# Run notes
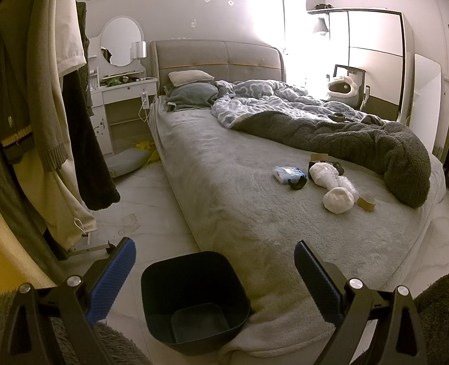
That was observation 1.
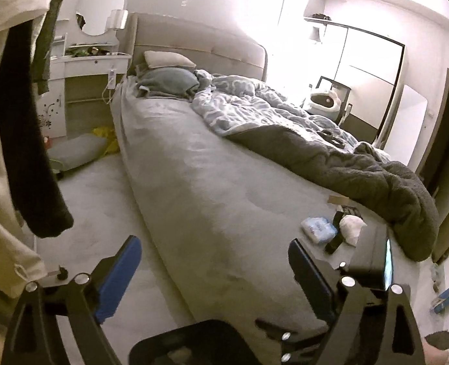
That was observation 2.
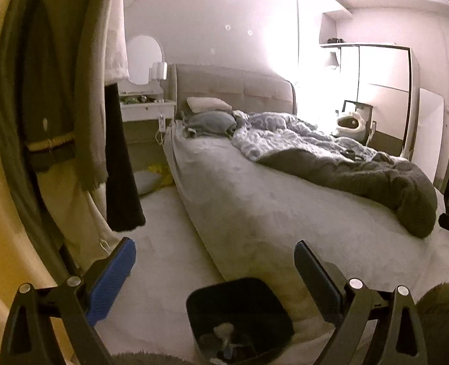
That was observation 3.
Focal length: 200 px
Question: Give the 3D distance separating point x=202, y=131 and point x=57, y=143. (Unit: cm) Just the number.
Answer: 111.7

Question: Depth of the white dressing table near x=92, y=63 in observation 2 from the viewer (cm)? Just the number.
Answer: 95.5

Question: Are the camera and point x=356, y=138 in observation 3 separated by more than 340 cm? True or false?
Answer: False

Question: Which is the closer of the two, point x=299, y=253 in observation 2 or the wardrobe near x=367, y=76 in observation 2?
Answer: point x=299, y=253 in observation 2

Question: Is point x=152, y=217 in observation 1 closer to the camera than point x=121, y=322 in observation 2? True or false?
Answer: False

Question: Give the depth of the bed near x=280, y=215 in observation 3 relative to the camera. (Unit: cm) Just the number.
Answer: 50.6

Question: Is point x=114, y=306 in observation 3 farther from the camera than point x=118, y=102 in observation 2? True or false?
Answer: False

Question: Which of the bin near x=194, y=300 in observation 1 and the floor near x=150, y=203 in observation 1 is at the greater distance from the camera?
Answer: floor

